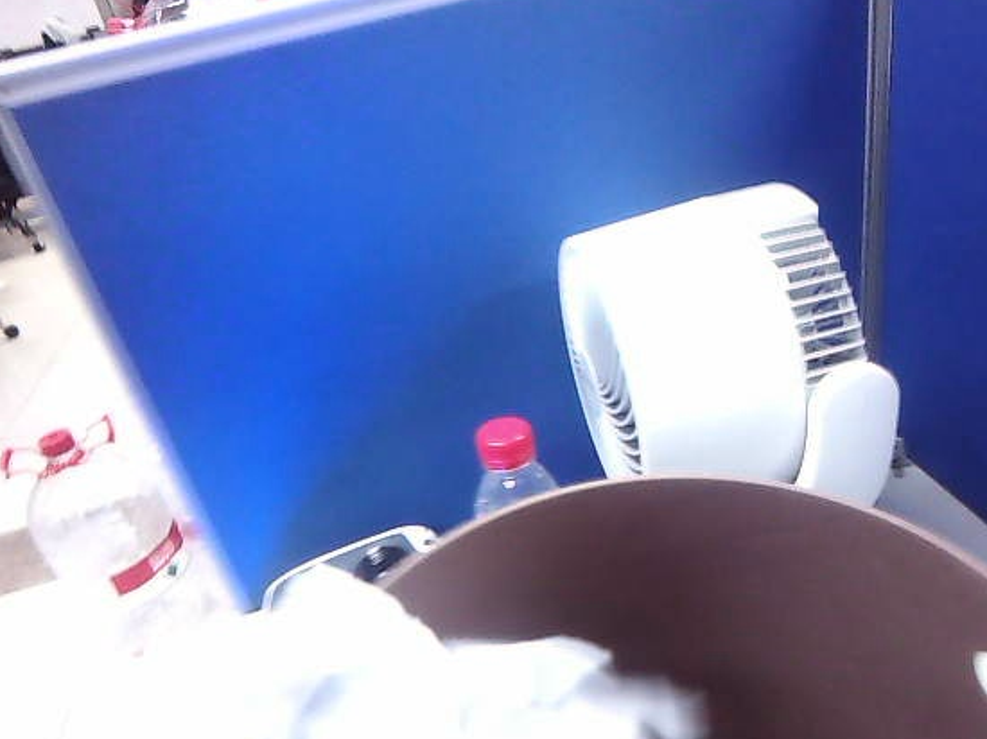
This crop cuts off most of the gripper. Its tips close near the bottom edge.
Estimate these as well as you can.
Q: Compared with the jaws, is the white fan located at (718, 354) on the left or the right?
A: right
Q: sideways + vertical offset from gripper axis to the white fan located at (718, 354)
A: right by 11.4 cm, down by 12.7 cm
